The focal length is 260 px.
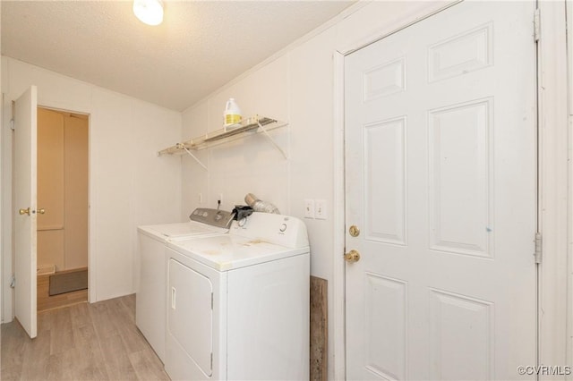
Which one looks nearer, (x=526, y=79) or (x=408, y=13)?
(x=526, y=79)

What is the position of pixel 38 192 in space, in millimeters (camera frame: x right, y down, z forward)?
(-3618, 33, 3789)

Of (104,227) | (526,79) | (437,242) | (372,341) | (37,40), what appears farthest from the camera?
(104,227)

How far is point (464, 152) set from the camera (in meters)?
1.09

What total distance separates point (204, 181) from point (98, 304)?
1778 mm

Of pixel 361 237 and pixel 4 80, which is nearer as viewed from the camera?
pixel 361 237

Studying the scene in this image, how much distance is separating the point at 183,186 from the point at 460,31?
3255 millimetres

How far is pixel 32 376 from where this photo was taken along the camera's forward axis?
5.75 ft

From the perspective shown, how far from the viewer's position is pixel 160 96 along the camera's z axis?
3.03m

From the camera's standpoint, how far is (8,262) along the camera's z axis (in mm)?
2488

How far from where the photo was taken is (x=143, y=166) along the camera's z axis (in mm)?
3260

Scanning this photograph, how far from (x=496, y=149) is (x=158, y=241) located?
6.65 ft

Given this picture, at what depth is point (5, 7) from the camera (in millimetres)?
1742

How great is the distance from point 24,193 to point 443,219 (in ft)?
10.4

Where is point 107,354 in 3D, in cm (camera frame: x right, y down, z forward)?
(-137, 126, 199)

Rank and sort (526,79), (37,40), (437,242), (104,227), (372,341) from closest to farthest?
(526,79) → (437,242) → (372,341) → (37,40) → (104,227)

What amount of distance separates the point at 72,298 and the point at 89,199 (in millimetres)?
1205

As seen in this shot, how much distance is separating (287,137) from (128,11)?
130 cm

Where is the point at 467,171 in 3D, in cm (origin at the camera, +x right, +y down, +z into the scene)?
(75, -8, 108)

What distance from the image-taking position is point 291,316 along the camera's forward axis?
1.50m

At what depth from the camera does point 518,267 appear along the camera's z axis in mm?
958

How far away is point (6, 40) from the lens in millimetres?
2148
